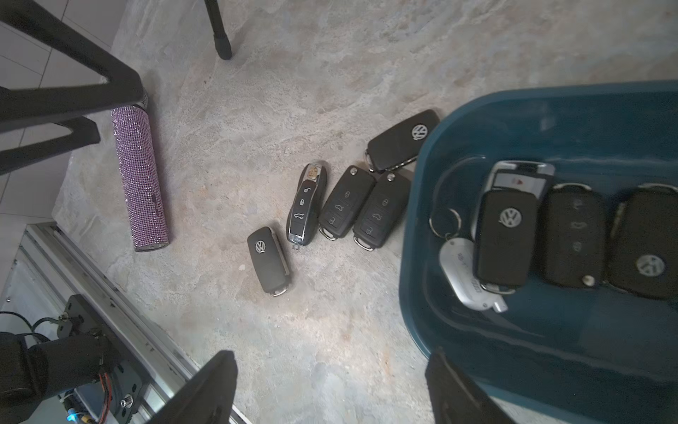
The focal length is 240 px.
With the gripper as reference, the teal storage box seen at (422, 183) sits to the right.
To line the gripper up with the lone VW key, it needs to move 6.7 cm left.
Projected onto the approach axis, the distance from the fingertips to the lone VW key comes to 14.7 cm.
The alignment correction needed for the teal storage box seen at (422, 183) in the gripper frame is 6.1 cm right and 3.7 cm up.
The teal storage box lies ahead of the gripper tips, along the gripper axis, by 9.2 cm.
